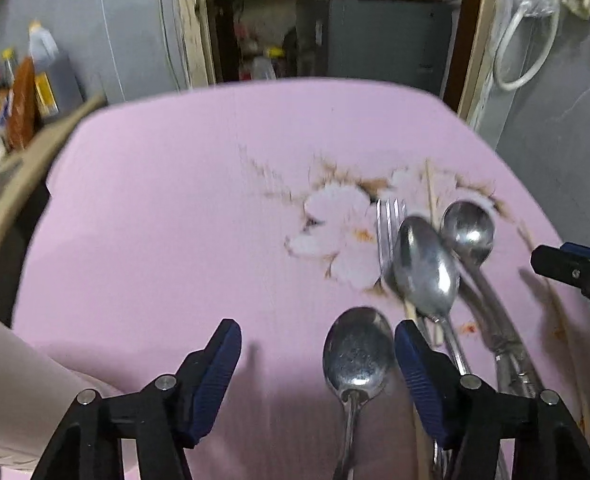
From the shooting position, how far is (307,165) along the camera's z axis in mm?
253

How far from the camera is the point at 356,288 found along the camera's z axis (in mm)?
169

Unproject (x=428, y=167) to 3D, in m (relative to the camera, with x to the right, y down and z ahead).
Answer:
(0.123, -0.068, 0.246)

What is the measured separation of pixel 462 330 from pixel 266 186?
179 mm

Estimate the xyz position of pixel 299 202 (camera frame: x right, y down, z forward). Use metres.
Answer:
(0.004, -0.029, 0.223)

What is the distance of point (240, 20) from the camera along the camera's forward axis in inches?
55.76

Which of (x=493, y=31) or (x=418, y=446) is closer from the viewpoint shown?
(x=418, y=446)

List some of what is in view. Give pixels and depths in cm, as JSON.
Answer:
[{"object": "pink table", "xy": [171, 214], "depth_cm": 21.8}, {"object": "small spoon", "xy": [358, 354], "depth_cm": 11.9}, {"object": "grey cabinet", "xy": [384, 39], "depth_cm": 81.0}, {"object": "round spoon", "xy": [467, 231], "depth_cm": 17.3}, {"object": "larger spoon", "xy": [424, 274], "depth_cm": 14.0}, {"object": "fork", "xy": [389, 224], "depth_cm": 20.1}]

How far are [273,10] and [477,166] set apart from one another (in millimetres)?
1805

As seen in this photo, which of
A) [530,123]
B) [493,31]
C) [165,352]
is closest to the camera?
[165,352]

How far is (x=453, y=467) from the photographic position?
0.138 ft

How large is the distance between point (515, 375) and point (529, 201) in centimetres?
18.4

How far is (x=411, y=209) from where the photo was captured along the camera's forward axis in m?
0.213

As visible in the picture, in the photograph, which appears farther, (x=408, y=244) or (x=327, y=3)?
(x=327, y=3)

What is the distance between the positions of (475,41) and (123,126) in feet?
2.694

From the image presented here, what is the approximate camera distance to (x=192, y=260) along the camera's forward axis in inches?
7.47

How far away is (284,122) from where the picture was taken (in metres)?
0.292

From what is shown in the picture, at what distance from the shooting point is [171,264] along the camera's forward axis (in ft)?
0.618
